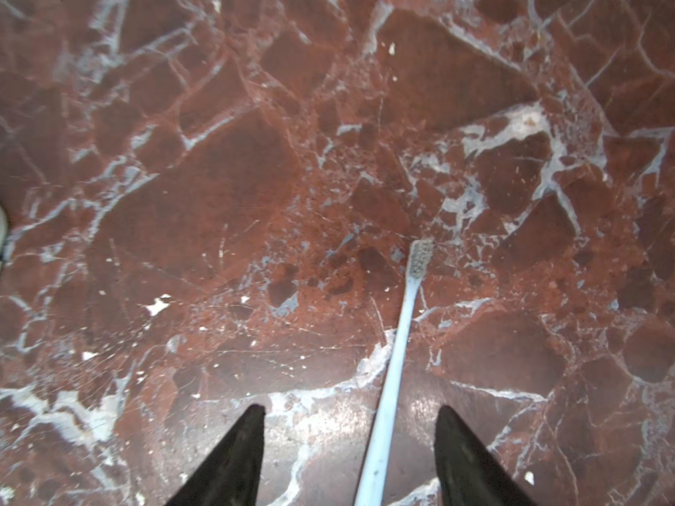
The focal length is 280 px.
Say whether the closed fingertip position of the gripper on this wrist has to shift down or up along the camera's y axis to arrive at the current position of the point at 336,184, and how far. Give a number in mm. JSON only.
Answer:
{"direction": "up", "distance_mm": 89}

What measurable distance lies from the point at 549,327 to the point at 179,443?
0.232 meters

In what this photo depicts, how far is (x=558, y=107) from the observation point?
0.162 meters

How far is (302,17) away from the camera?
165 millimetres

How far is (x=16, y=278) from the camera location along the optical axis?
0.576ft

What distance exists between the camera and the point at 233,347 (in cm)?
17.2

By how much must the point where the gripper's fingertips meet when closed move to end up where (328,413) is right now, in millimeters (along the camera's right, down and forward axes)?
(-9, 39, 77)

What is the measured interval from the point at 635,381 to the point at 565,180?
0.396ft

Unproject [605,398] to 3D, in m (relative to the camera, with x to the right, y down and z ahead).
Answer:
(0.162, 0.082, 0.166)

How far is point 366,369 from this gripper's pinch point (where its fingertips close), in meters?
0.078

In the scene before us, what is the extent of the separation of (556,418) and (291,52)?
0.256 m

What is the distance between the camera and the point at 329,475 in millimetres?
173

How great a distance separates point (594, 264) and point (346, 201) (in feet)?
0.497

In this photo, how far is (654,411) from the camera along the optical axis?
0.165 m

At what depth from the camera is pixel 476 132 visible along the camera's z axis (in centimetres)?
16.4

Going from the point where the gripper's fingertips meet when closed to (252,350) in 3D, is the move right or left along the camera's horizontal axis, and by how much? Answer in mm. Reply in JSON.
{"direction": "left", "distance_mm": 54}

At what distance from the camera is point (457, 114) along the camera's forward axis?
0.538 feet

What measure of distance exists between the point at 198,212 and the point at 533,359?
215mm

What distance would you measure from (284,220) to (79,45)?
0.150 m

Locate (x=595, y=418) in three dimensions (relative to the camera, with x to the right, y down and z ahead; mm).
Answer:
(156, 93, 166)

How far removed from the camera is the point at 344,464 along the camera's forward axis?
6.78 inches

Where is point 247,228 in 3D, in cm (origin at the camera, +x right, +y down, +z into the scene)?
(-5.3, -1.4, 17.0)
